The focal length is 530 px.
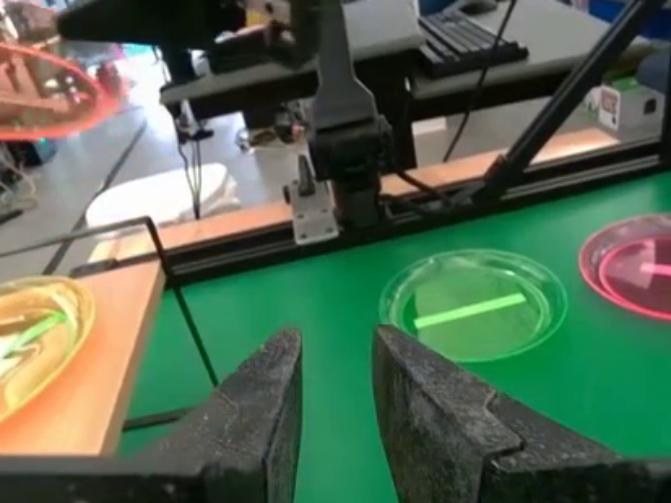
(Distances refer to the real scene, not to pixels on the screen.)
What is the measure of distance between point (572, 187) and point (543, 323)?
0.792 feet

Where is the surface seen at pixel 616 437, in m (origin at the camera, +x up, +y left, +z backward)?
(-0.120, -0.179, -0.347)

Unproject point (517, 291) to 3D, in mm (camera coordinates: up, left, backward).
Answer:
(-36, -163, -490)

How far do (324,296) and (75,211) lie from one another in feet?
9.824

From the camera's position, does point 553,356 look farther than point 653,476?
Yes

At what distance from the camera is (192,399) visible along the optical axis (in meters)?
0.443

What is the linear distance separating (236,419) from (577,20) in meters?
1.174

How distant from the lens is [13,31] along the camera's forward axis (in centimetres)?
24.1

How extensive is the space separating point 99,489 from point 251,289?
550 mm

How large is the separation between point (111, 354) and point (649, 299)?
1.355 ft

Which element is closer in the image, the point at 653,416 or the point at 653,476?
the point at 653,476

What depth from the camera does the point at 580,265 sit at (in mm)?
496

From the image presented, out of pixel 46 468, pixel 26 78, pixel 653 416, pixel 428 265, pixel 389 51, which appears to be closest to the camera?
pixel 46 468

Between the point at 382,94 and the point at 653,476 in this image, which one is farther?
the point at 382,94

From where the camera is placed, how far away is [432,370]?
3.29 inches

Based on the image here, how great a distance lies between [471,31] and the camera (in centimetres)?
104.2

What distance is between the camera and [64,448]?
0.219 meters

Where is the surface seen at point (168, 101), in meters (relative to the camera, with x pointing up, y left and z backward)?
(0.263, 0.294, -0.904)

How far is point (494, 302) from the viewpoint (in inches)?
18.98

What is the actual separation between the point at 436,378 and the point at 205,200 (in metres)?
1.315

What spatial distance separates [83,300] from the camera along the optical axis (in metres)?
0.305

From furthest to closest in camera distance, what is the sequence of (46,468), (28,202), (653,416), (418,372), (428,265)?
(28,202) → (428,265) → (653,416) → (418,372) → (46,468)

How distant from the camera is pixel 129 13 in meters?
0.262
